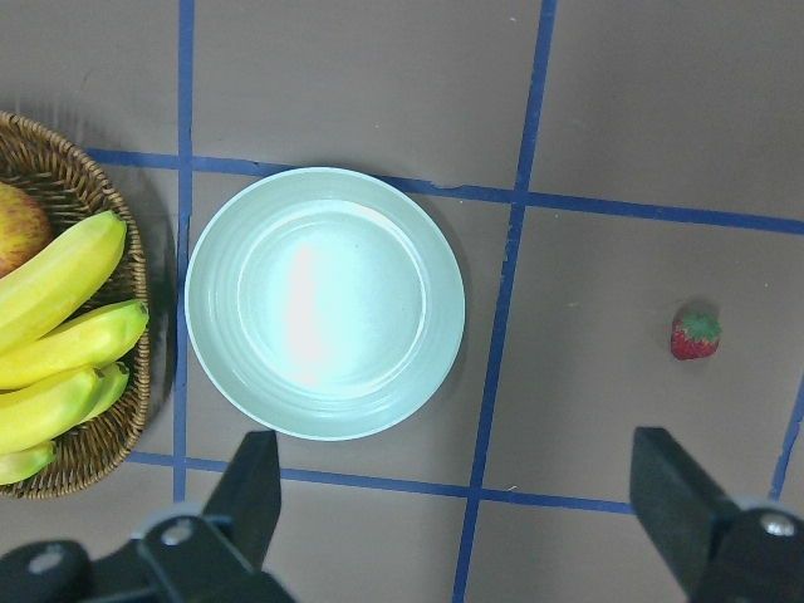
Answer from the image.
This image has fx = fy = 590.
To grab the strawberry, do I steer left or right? Right.
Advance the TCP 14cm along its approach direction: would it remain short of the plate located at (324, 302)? Yes.
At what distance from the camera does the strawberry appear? 41.1cm.
